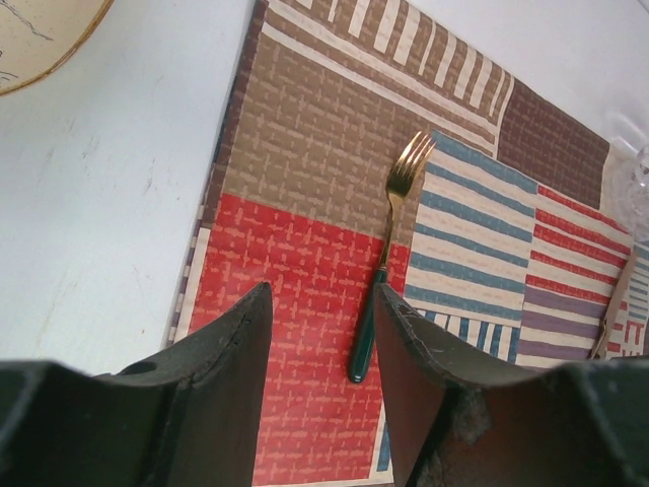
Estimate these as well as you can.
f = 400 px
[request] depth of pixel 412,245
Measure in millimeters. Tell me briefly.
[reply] The depth is 318 millimeters.
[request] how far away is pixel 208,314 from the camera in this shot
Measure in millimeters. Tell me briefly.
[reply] I'd estimate 238 millimeters.
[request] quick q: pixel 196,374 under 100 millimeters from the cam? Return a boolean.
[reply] True
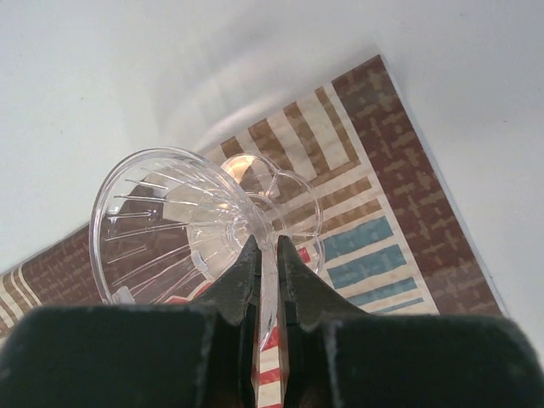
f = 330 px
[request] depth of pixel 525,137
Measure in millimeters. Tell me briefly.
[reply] The depth is 162 millimeters.
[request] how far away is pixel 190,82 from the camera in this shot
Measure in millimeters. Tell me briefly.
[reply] I'd estimate 227 millimeters.
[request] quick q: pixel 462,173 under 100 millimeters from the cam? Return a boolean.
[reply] False
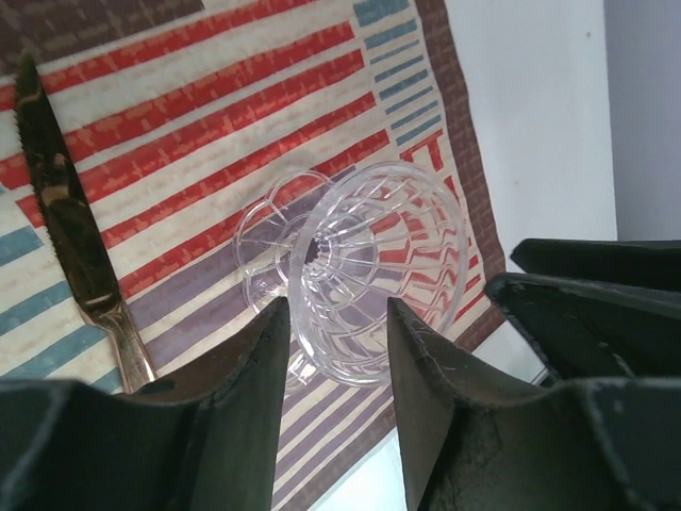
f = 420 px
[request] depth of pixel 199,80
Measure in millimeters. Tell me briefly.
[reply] The depth is 206 millimeters.
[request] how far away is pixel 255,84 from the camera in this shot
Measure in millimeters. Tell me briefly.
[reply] I'd estimate 222 millimeters.
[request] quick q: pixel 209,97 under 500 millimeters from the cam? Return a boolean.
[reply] True
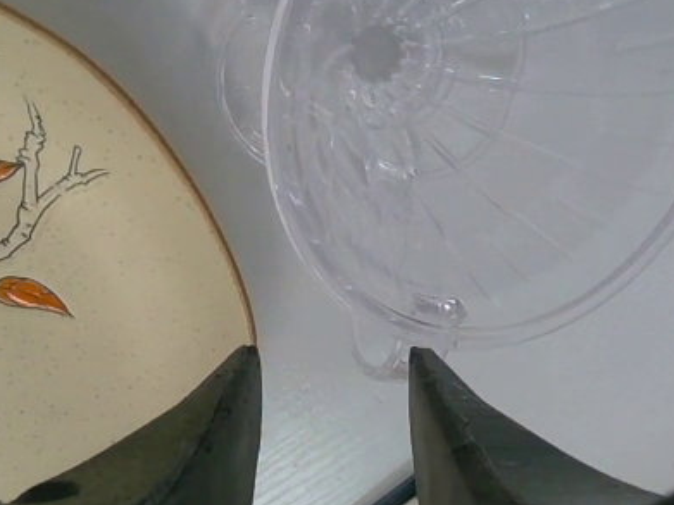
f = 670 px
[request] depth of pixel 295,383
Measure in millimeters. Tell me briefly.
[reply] The depth is 235 millimeters.
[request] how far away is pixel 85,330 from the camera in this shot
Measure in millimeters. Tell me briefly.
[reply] I'd estimate 191 millimeters.
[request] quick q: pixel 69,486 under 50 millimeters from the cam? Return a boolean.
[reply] False
